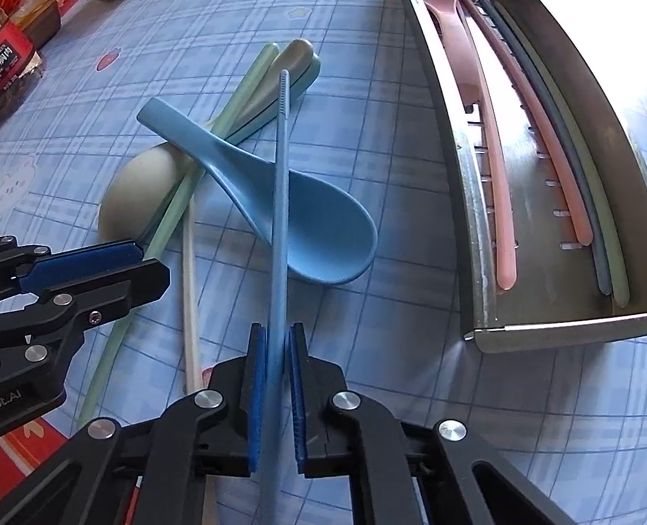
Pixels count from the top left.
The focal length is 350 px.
Who's farther from the camera here, the blue chopstick at <279, 207> or the spot at pixel <232, 423>? Tell me briefly.
Answer: I'd go with the blue chopstick at <279, 207>.
Estimate the distance from the camera to the blue spoon at <305, 218>. Answer in meters. Tell me briefly.
Answer: Maybe 0.137 m.
I'm checking: the spot at pixel <388, 212> further than 0.19 m from the camera?
Answer: nope
